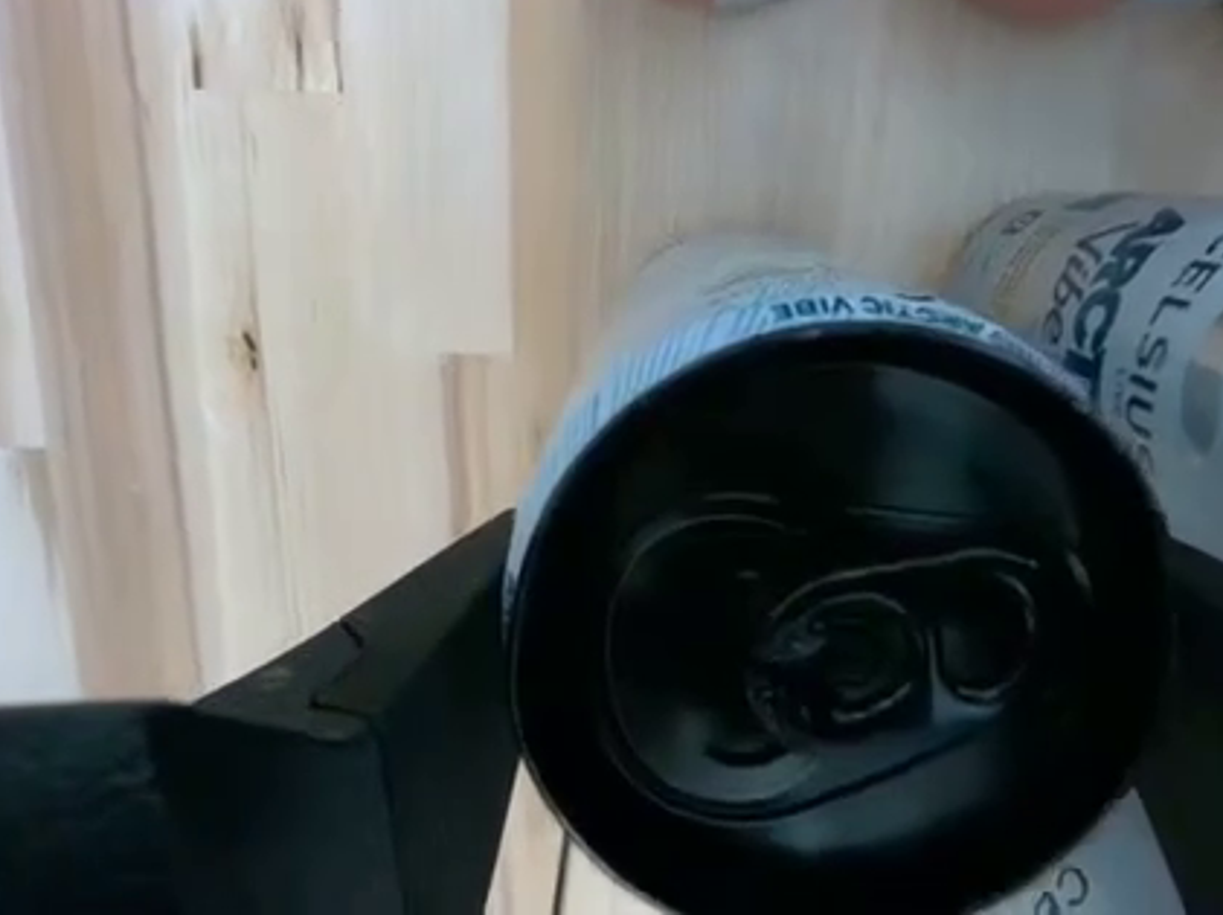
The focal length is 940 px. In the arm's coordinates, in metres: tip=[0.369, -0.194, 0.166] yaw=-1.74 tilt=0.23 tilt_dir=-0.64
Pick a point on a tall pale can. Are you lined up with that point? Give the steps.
Tall pale can: at (835, 617)
Going straight down, the gripper lands at: (829, 557)
Gap right in the image: about -0.006 m
Gap up in the image: about 0.004 m
Image right, in the arm's axes = (cos(yaw), sin(yaw)) = (cos(-1.74), sin(-1.74)) = (-0.168, -0.986)
Image up, in the arm's axes = (-sin(yaw), cos(yaw)) = (0.986, -0.168)
Move = gap right * image right + gap up * image up = -0.006 * (-0.168, -0.986) + 0.004 * (0.986, -0.168) = (0.005, 0.005) m
Goal = tip + move = (0.369, -0.194) + (0.005, 0.005) = (0.374, -0.189) m
Distance to move = sqrt(0.005^2 + 0.005^2) = 0.007 m
Lined up (within 0.02 m)? 0.007 < 0.02, so yes
